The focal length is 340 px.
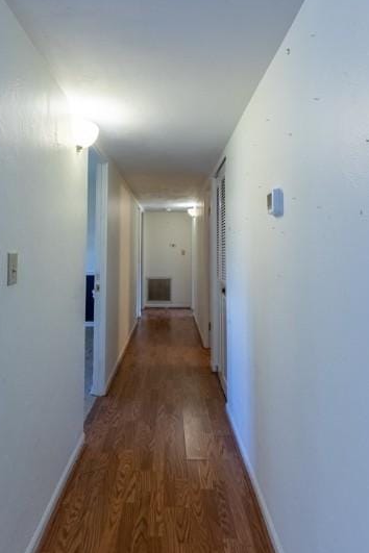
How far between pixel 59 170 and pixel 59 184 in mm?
76

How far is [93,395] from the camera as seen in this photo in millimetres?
3076

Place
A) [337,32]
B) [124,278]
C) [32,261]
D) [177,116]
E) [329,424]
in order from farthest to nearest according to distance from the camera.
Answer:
[124,278] > [177,116] > [32,261] > [329,424] > [337,32]

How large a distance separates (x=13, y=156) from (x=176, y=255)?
6.40m

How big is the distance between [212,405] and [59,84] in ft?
8.49

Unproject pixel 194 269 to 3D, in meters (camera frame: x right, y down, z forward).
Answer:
(0.17, -0.19, 6.50)

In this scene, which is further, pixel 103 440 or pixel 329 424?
pixel 103 440

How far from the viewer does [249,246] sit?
197cm

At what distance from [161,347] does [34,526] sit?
314 cm

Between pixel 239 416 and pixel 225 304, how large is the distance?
98 centimetres

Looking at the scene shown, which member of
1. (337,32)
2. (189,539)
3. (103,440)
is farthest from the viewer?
(103,440)

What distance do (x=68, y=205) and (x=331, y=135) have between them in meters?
1.42

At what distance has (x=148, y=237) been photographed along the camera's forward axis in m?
7.43

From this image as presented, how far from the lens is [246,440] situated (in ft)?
7.11

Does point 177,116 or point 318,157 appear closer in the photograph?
point 318,157

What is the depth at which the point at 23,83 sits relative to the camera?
47.0 inches

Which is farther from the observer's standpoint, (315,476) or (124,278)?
(124,278)

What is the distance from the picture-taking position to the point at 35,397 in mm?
1505

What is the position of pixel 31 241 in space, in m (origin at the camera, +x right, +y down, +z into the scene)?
(-0.64, -0.15, 1.37)

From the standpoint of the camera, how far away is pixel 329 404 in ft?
3.39

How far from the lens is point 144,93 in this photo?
1.68 metres

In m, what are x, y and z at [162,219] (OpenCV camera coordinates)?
(-0.51, -1.33, 7.45)

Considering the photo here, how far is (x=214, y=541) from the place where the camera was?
1648 mm
